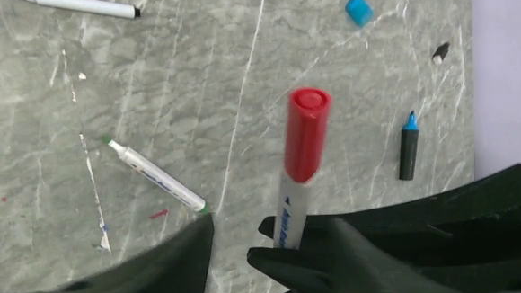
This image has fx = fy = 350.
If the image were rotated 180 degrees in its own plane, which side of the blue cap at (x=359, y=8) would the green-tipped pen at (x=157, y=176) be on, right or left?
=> right
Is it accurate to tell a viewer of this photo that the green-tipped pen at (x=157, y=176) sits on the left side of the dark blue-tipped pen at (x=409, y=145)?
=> yes
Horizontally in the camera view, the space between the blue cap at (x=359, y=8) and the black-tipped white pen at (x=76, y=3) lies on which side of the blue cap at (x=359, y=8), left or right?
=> left
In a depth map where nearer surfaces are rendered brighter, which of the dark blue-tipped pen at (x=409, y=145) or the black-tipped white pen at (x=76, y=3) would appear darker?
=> the dark blue-tipped pen
